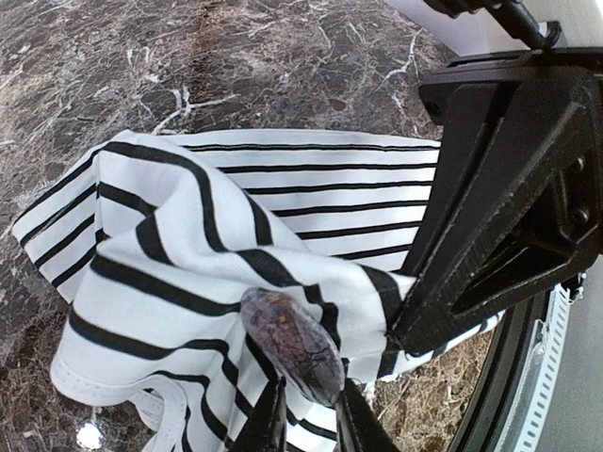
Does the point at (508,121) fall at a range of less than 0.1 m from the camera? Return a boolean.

true

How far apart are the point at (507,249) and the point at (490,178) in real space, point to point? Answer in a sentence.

A string stretched from the point at (507,249) to the point at (490,178) would measure 0.039 m.

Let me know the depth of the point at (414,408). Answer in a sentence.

The point at (414,408) lies at roughly 0.201 m from the camera.

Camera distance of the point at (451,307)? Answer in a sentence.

Measured from the camera, the point at (451,307) is 0.074 m away.

